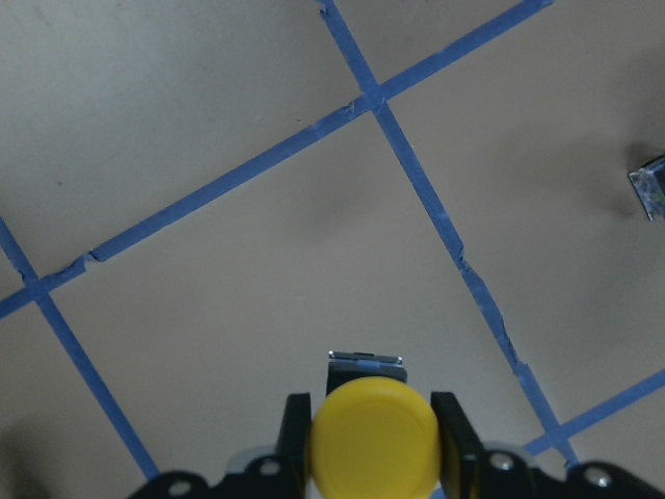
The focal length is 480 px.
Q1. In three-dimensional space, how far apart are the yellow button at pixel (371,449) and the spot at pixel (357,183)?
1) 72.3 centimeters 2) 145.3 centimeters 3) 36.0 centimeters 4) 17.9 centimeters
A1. 4)

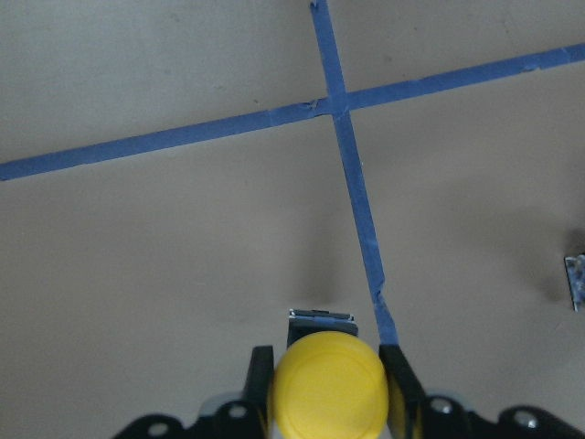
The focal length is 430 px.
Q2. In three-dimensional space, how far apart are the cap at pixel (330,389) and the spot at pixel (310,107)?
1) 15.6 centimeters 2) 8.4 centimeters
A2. 1)

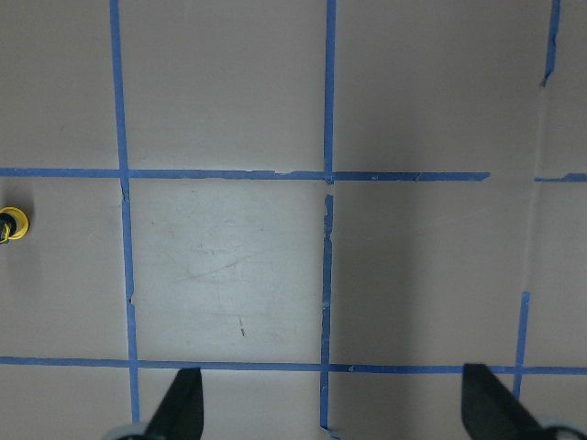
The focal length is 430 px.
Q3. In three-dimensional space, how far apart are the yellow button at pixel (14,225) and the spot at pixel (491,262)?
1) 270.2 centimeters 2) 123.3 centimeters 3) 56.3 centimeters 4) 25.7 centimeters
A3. 3)

